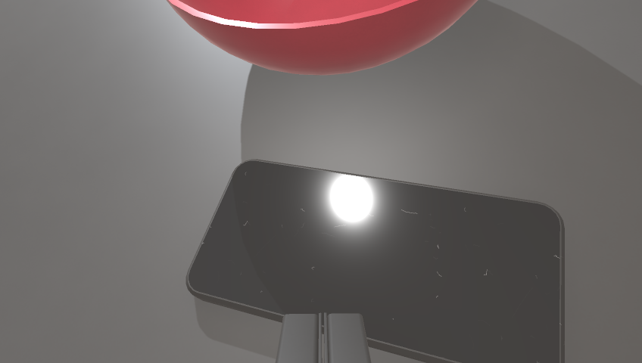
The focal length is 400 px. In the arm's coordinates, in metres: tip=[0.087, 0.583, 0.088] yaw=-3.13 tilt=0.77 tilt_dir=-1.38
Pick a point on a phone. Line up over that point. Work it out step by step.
Phone: pixel (390, 262)
Spot straight below the gripper: (337, 344)
Error right in the picture ≈ 0.022 m
Error up in the picture ≈ 0.028 m
Picture right, in the arm's axes = (cos(yaw), sin(yaw)) = (cos(-3.13), sin(-3.13)) = (-1.000, -0.012)
Picture up, in the arm's axes = (-sin(yaw), cos(yaw)) = (0.012, -1.000)
Move = error right × picture right + error up × picture up = 0.022 × (-1.000, -0.012) + 0.028 × (0.012, -1.000) = (-0.022, -0.028) m
New position = tip + move = (0.087, 0.583) + (-0.022, -0.028) = (0.065, 0.555) m
Length of the move = √((-0.022)² + (-0.028)²) = 0.036 m
Lined up to begin with (within 0.02 m)? 0.036 ≥ 0.02, so no
